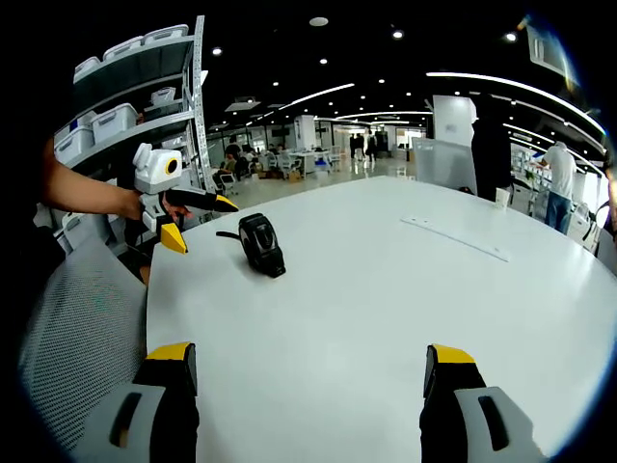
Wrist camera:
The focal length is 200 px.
- Is the spot at (183,174) at a shallower depth than the spot at (251,270)?
A) No
B) Yes
- A) No
- Depth to the spot at (295,122), please.
A) 289 centimetres
B) 824 centimetres
C) 488 centimetres
D) 171 centimetres
- C) 488 centimetres
- I'm checking: the spot at (360,243) further than 20 centimetres from the camera?
A) Yes
B) No
- A) Yes
- Please give distance of the spot at (183,174) from the spot at (295,122).
A) 756 centimetres
B) 480 centimetres
- B) 480 centimetres
- ok so the spot at (391,132) and the spot at (440,137), which one is further away from the camera in this shot
A) the spot at (440,137)
B) the spot at (391,132)
- B) the spot at (391,132)
- Measure how far the spot at (360,243) and the spot at (391,132) are from each other.
A) 358 centimetres
B) 561 centimetres
- B) 561 centimetres
- Would you say the spot at (439,250) sits under 80 centimetres away from the camera?
A) Yes
B) No
- A) Yes
